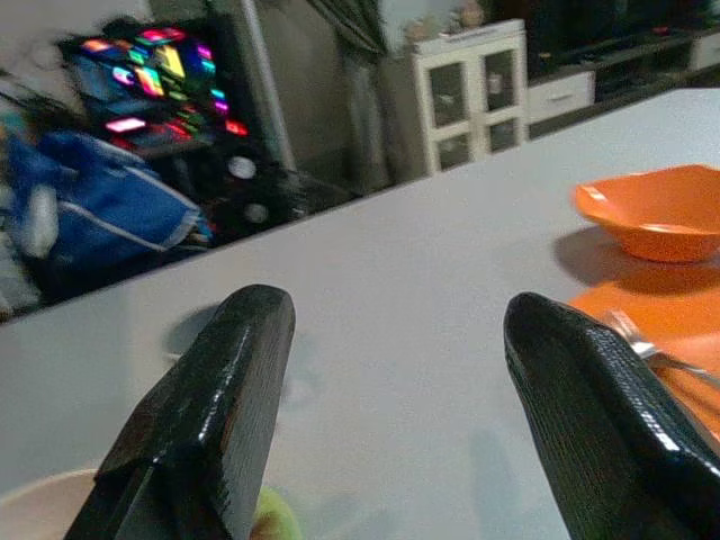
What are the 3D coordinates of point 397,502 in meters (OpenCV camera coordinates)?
(0.020, 0.142, 0.276)

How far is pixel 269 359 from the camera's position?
0.08 m

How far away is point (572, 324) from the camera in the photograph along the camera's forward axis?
0.08 metres

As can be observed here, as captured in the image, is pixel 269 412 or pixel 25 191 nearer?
pixel 269 412

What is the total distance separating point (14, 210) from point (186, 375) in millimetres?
819

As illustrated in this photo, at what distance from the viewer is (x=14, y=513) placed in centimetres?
24.1

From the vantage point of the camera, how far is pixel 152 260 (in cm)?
80.2

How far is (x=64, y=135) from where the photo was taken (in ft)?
2.46

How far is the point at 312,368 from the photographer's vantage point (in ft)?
1.34

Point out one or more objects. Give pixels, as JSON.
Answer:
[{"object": "orange bowl", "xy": [658, 215]}, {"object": "table", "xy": [383, 293]}]

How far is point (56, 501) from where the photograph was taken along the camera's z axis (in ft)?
0.80

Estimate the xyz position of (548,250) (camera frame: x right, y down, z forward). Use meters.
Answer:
(0.207, -0.020, 0.512)

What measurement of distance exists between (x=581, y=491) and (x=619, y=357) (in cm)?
2.2

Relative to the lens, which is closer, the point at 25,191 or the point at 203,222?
the point at 25,191

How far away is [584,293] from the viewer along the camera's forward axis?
16.24 inches

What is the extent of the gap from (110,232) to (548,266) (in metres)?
0.68

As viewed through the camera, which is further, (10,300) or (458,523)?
(10,300)

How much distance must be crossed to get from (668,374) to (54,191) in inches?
33.09
